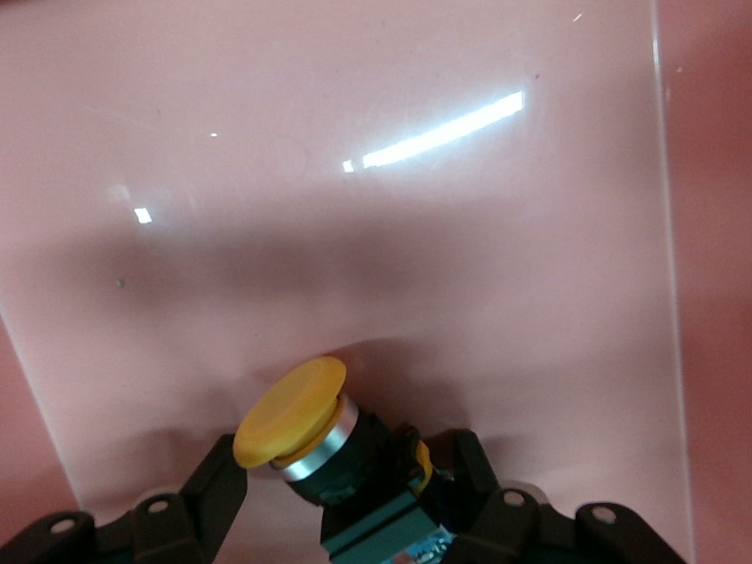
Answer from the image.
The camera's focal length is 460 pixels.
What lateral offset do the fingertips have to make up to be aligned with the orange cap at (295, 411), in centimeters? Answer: 1.2 left
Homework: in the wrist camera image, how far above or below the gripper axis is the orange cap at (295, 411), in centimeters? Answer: 2.9 up
